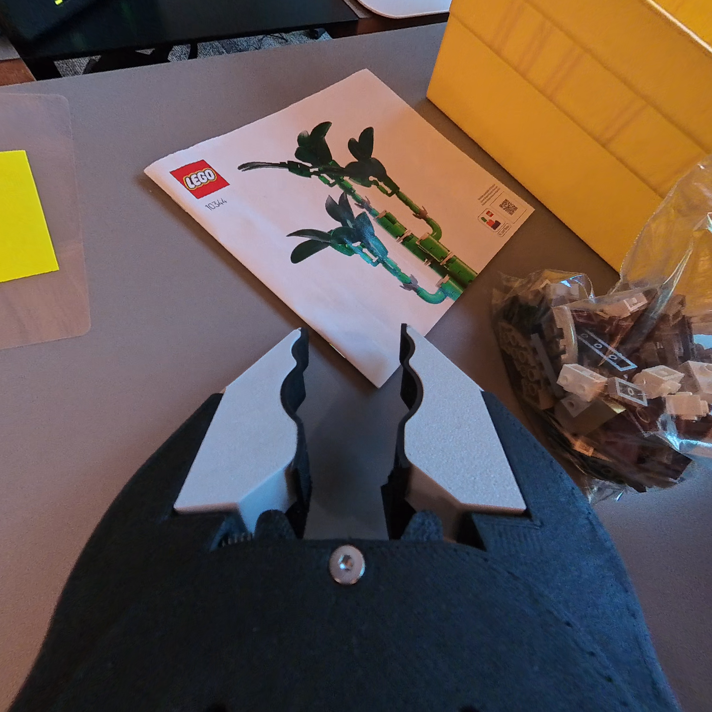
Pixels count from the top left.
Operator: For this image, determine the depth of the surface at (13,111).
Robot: Approximately 6.4 inches.
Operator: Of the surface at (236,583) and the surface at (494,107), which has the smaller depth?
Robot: The surface at (236,583).
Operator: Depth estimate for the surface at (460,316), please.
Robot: Approximately 7.3 inches.
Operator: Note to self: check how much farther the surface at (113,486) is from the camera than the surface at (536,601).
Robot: Approximately 2.9 inches.
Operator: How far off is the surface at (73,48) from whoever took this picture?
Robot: Approximately 7.3 inches.
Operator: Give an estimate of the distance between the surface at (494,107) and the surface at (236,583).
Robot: Approximately 11.9 inches.
